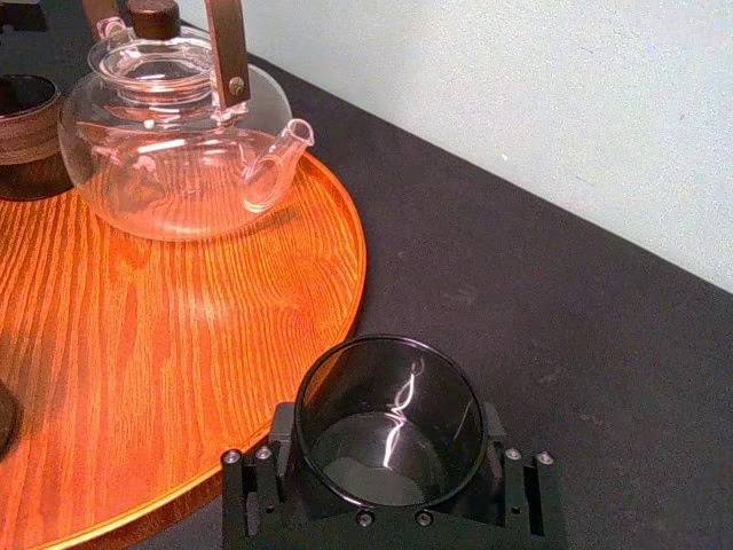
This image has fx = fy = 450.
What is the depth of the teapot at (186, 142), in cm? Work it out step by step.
Physical size ~ 12.5 cm
Opposite edges: (186, 26), (186, 240)
Apparent size = 240 - 26 = 214 px
Distance = focal length * physical size / apparent size = 450 * 12.5 / 214 = 26.3 cm
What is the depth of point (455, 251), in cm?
30.6
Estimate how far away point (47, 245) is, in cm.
27.9
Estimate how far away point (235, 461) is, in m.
0.147
